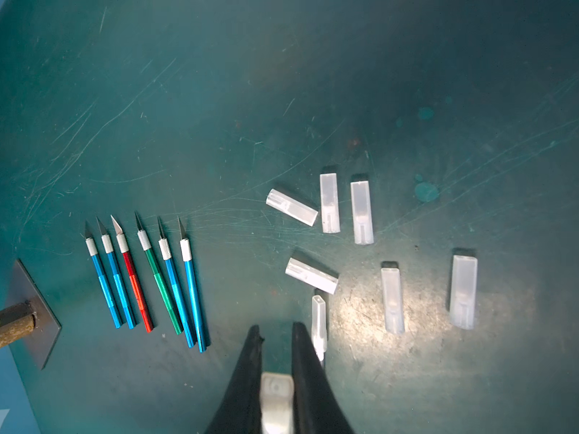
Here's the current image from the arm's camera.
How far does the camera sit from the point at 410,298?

Depth: 18.1 centimeters.

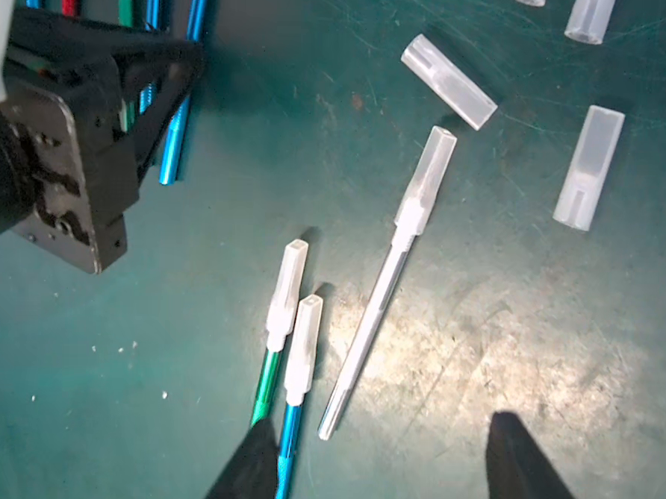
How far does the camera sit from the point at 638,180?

Depth: 16.7 centimeters.

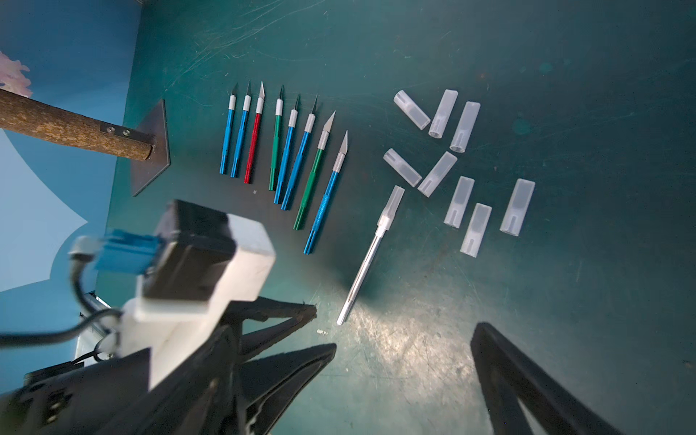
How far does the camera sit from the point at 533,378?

Depth: 6.8 centimeters.

